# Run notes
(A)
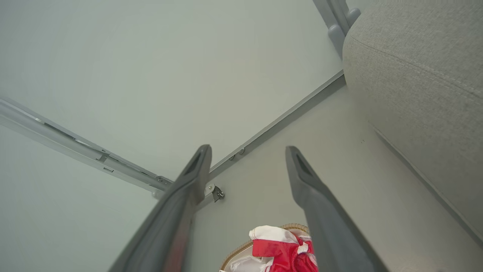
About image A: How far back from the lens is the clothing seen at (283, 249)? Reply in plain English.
The camera is separated from the clothing seen at (283, 249) by 37.9 centimetres.
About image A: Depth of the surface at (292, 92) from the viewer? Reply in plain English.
The distance between the lens and the surface at (292, 92) is 70.7 centimetres.
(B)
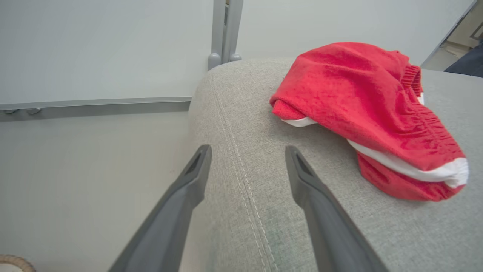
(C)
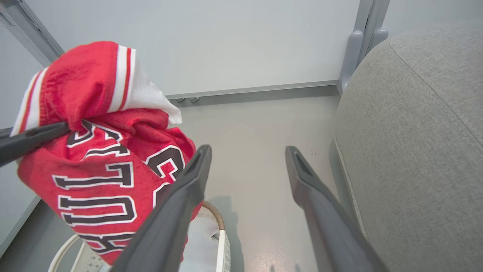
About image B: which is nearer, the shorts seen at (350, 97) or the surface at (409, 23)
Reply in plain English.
Comparing the shorts seen at (350, 97) and the surface at (409, 23), the smaller distance from the camera belongs to the shorts seen at (350, 97).
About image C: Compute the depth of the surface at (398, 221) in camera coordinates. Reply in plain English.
The distance between the lens and the surface at (398, 221) is 21.2 centimetres.
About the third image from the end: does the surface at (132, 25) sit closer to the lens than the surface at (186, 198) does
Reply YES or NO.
NO
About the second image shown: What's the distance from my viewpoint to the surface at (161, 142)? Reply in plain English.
The distance from the camera to the surface at (161, 142) is 59.9 centimetres.
